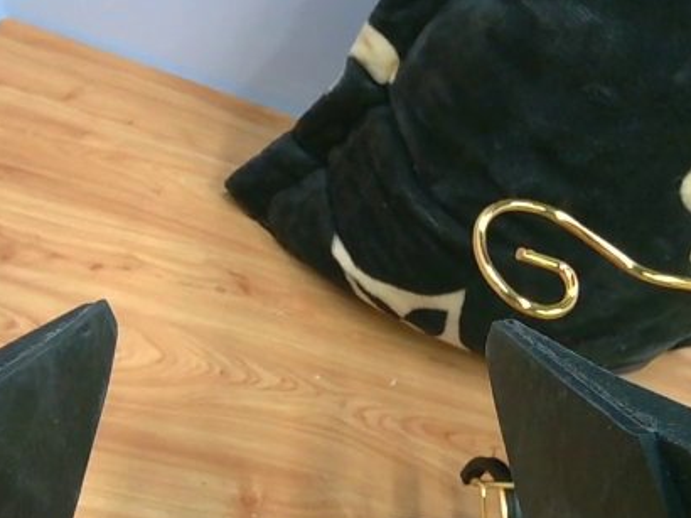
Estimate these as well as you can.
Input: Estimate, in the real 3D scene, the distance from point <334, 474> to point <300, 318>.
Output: Best guess: 0.129 metres.
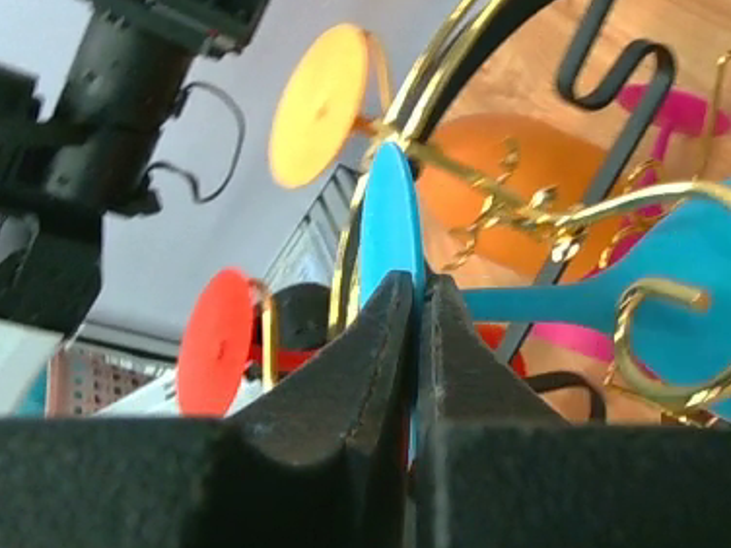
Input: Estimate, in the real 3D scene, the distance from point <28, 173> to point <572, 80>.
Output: Best guess: 0.298 metres.
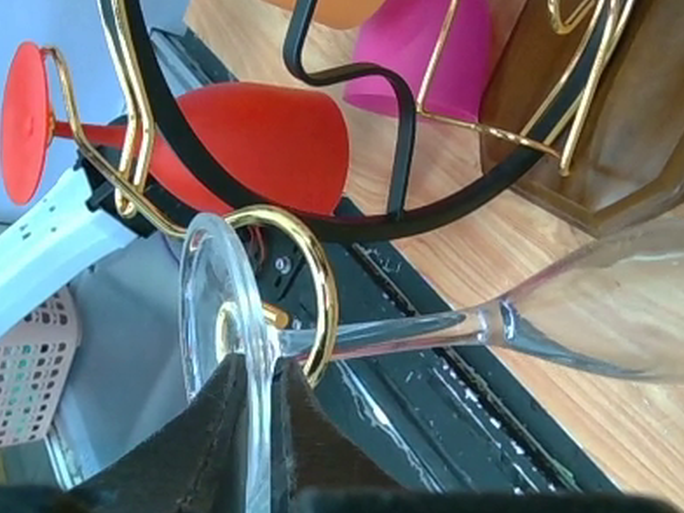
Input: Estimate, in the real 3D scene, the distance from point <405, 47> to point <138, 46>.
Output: Best guess: 0.203 metres.
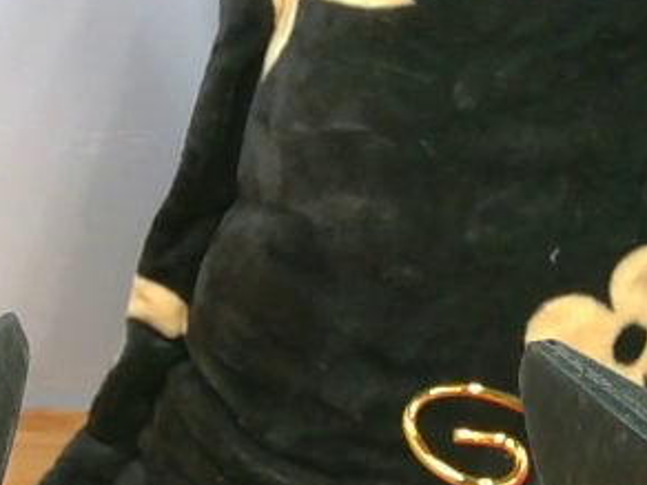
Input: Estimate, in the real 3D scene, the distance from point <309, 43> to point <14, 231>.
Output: Best guess: 0.310 metres.
